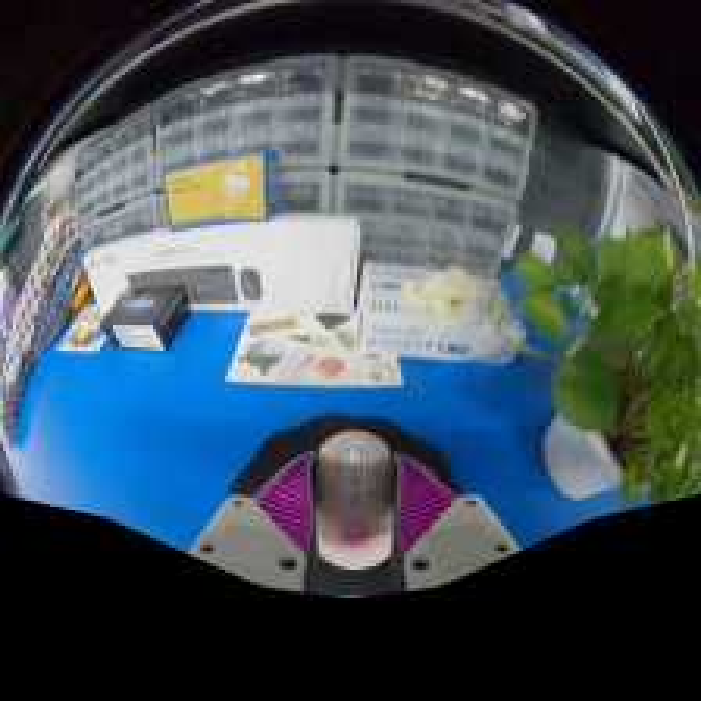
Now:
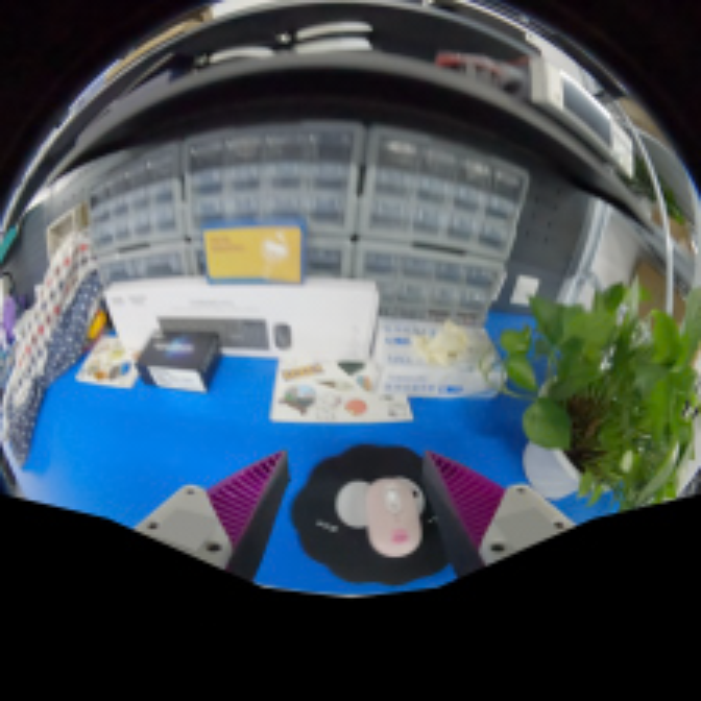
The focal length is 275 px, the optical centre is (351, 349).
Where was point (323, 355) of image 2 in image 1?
[299, 306]
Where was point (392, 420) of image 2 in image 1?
[376, 385]
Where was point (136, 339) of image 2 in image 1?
[109, 301]
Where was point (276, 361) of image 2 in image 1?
[246, 315]
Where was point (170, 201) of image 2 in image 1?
[143, 157]
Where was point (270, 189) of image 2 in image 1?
[239, 127]
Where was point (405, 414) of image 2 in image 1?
[393, 378]
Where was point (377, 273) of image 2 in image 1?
[361, 210]
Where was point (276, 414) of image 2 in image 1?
[234, 374]
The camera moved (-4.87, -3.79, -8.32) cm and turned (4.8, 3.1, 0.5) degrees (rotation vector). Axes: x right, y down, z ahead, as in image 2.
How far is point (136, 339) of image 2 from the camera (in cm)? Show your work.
In image 1: (109, 301)
Lens distortion: too large to triangulate
Depth by eye: about 43.3 cm
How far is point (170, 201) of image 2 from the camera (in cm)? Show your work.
In image 1: (143, 157)
Lens distortion: too large to triangulate
Depth by eye: about 33.6 cm
